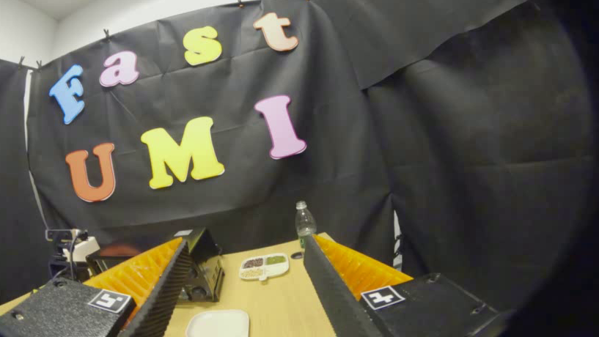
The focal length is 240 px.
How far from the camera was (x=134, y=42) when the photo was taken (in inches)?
33.93

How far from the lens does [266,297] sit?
530mm

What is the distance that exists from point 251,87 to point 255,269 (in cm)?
85.5

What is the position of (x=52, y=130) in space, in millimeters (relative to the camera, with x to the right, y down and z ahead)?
(-1295, -201, 715)

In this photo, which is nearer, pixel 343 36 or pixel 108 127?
pixel 108 127

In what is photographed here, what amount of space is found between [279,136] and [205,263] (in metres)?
0.66

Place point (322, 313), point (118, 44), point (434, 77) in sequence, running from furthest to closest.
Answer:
point (118, 44), point (434, 77), point (322, 313)

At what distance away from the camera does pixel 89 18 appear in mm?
961

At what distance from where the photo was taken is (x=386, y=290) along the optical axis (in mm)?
86

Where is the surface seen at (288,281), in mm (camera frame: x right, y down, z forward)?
(-12, 361, 597)

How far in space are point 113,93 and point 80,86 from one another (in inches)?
10.02

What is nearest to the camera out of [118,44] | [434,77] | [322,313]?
[322,313]

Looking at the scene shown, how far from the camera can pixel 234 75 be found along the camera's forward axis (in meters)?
1.00

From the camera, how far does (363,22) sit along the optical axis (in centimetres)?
84.8

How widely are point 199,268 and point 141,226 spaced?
23.56 inches

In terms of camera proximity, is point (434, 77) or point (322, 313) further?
point (434, 77)

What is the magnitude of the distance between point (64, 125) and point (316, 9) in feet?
5.33

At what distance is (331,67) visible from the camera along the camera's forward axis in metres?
1.08

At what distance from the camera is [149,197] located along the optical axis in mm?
884

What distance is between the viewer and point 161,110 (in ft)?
3.01

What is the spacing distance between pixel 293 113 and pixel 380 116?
39.5 centimetres

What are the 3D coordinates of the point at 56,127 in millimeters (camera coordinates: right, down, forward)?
(-1263, -220, 728)
